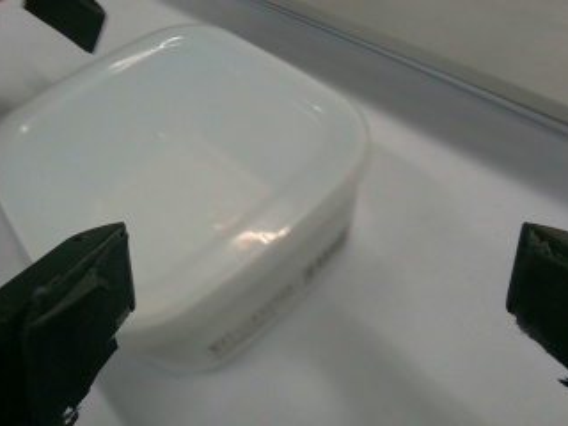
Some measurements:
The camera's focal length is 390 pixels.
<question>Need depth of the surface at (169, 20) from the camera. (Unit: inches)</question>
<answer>12.1 in</answer>
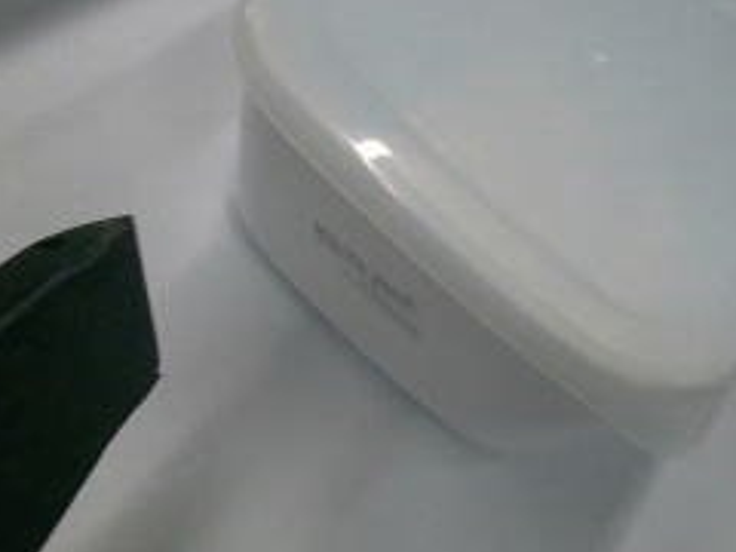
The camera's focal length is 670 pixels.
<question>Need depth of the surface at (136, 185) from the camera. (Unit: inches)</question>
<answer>6.6 in</answer>
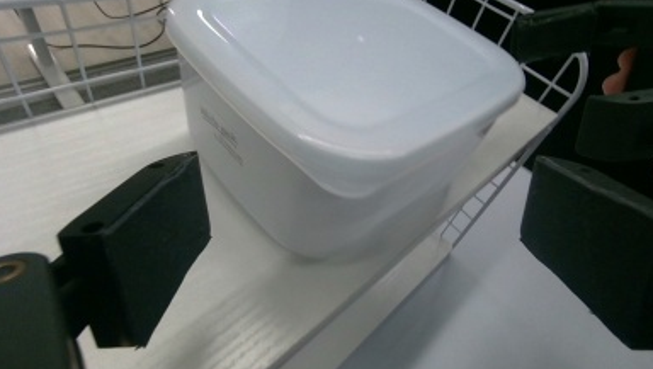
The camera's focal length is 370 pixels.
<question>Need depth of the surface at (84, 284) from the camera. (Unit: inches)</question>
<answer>2.6 in</answer>
